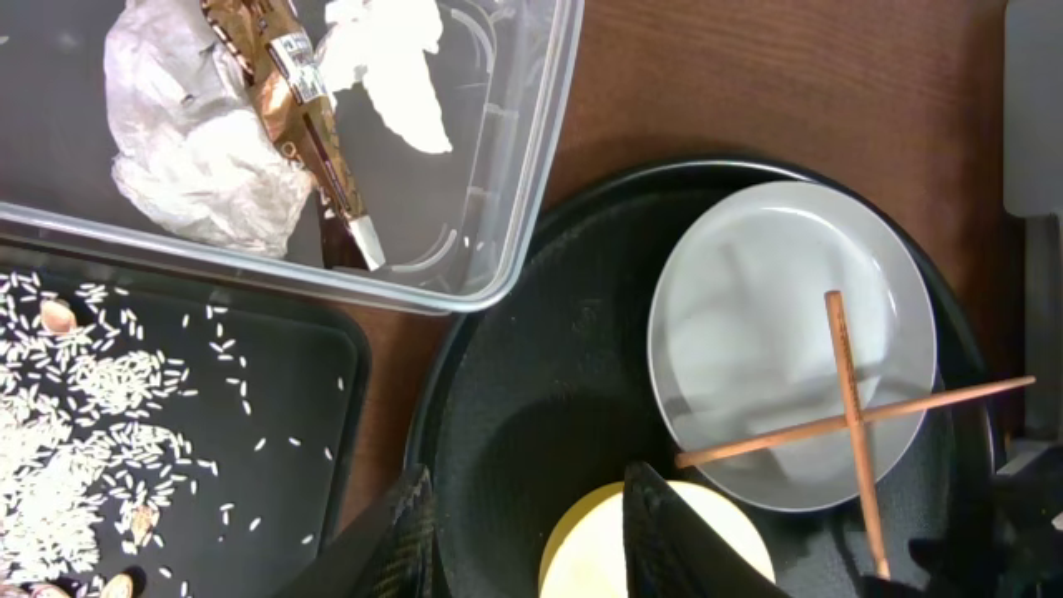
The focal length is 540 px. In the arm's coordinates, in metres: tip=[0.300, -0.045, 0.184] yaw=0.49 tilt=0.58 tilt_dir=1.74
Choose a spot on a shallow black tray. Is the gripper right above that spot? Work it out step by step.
Shallow black tray: at (537, 417)
Spot straight below the gripper: (455, 397)
Gap right in the picture ≈ 0.045 m
Gap up in the picture ≈ -0.011 m
Picture right, in the arm's axes = (cos(yaw), sin(yaw)) = (cos(0.49), sin(0.49)) = (0.882, 0.471)
Picture up, in the arm's axes = (-sin(yaw), cos(yaw)) = (-0.471, 0.882)
Move = gap right × picture right + gap up × picture up = 0.045 × (0.882, 0.471) + (-0.011) × (-0.471, 0.882) = (0.045, 0.011) m
Target = tip + move = (0.300, -0.045) + (0.045, 0.011) = (0.345, -0.034) m
Length of the move = √(0.045² + 0.011²) = 0.046 m
Lined up (within 0.02 m)? 0.046 ≥ 0.02, so no
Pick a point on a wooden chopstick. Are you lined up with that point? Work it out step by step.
Wooden chopstick: at (836, 308)
Spot straight below the gripper: (455, 397)
Gap right in the picture ≈ 0.192 m
Gap up in the picture ≈ 0.048 m
Picture right, in the arm's axes = (cos(yaw), sin(yaw)) = (cos(0.49), sin(0.49)) = (0.882, 0.471)
Picture up, in the arm's axes = (-sin(yaw), cos(yaw)) = (-0.471, 0.882)
Move = gap right × picture right + gap up × picture up = 0.192 × (0.882, 0.471) + 0.048 × (-0.471, 0.882) = (0.147, 0.133) m
Target = tip + move = (0.300, -0.045) + (0.147, 0.133) = (0.447, 0.088) m
Length of the move = √(0.147² + 0.133²) = 0.198 m
Lined up (within 0.02 m)? 0.198 ≥ 0.02, so no
